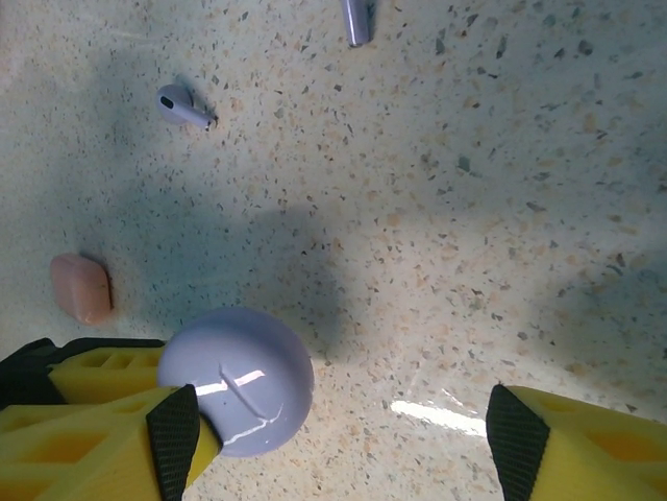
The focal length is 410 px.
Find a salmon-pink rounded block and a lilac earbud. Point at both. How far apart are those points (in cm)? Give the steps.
Salmon-pink rounded block: at (81, 287), depth ≈ 25.9 cm
Lilac earbud: at (183, 104), depth ≈ 16.6 cm
Gap across the image ≈ 12.9 cm
Depth gap = 25.9 - 16.6 = 9.3 cm
Straight-line distance = sqrt(gap across the image^2 + depth gap^2) = sqrt(12.9^2 + 9.3^2) = 15.9 cm
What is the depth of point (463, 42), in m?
0.102
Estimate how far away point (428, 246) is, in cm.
11.8
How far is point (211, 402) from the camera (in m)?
0.121
